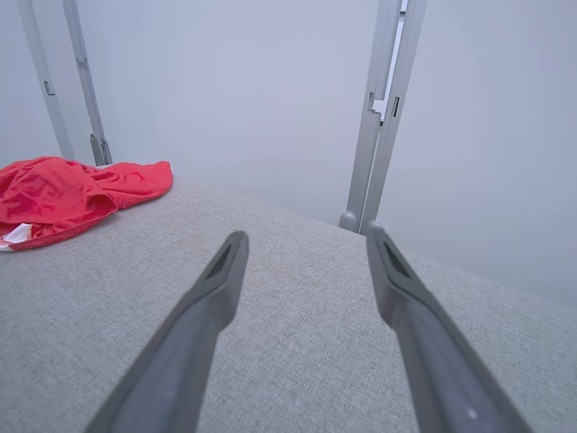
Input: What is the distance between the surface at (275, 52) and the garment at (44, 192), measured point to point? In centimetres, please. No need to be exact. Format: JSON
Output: {"answer_cm": 51}
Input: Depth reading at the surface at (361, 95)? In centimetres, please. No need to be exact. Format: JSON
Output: {"answer_cm": 58}
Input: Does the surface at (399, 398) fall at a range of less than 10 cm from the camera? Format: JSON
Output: {"answer": false}
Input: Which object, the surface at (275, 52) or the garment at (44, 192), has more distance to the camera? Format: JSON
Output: {"answer": "surface at (275, 52)"}
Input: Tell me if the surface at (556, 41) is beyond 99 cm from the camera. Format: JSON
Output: {"answer": false}
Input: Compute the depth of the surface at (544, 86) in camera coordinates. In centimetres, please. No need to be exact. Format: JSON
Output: {"answer_cm": 43}
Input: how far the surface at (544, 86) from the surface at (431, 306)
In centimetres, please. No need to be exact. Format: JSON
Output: {"answer_cm": 54}
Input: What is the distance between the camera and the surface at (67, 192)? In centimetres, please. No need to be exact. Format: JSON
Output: {"answer_cm": 36}
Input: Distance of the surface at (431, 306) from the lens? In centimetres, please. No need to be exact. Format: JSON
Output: {"answer_cm": 7}
